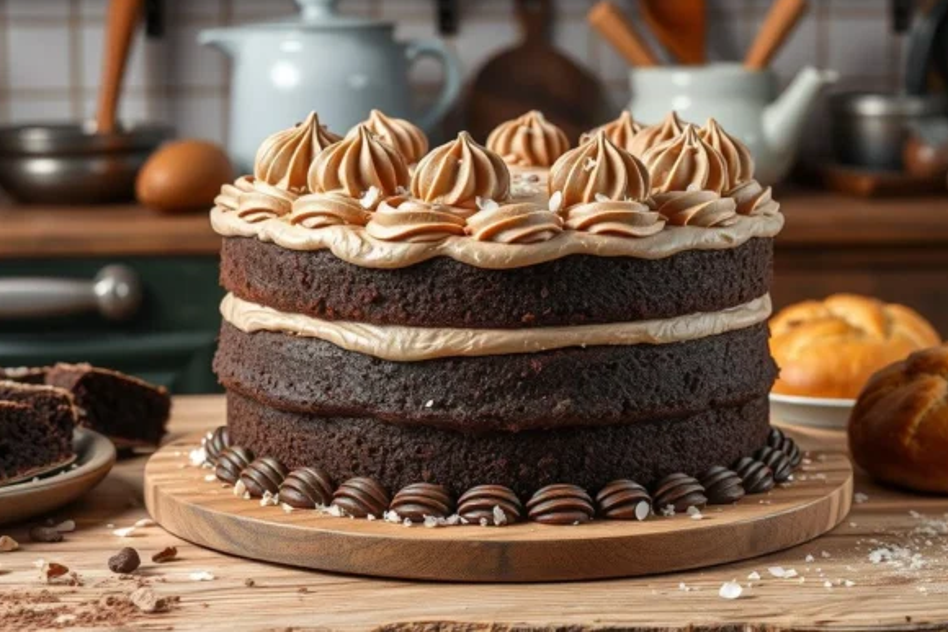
[request] Which is closer: the chocolate layer cake at (496, 309), the wooden spoon at (120, 30)?
Options: the wooden spoon | the chocolate layer cake
[reply] the chocolate layer cake
[request] How much does the chocolate layer cake at (496, 309) measure along its longest side?
Options: 0.47 m | 1.00 m | 0.22 m
[reply] 0.22 m
[request] Give the depth of the metal bowl at (71, 162) relative to the camera.
Options: 7.08 m | 0.86 m | 1.73 m | 3.50 m
[reply] 1.73 m
